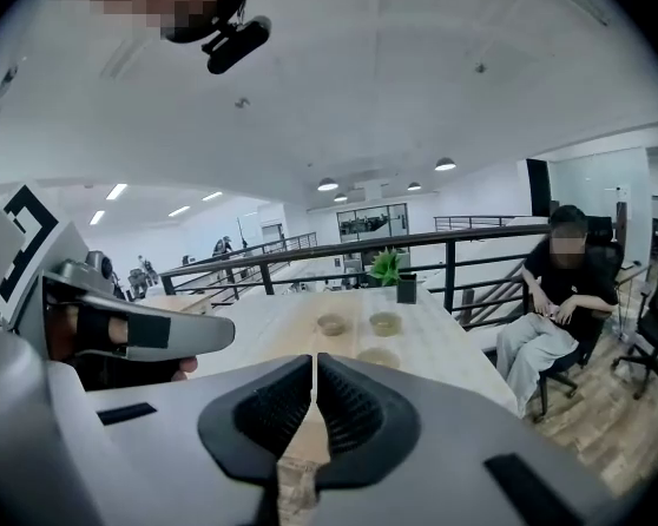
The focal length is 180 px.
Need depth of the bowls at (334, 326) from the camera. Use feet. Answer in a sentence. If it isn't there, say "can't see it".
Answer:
Along the camera's viewing axis, the bowls at (334, 326) is 2 ft out.
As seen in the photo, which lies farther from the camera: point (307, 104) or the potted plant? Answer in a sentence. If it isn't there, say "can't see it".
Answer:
Of the pair point (307, 104) and the potted plant, the one farther out is point (307, 104).
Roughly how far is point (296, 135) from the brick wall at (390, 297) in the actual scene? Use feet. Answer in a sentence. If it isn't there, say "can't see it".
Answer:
can't see it
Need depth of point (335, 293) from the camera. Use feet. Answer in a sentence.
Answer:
From the viewpoint of this photo, point (335, 293) is 3 ft away.
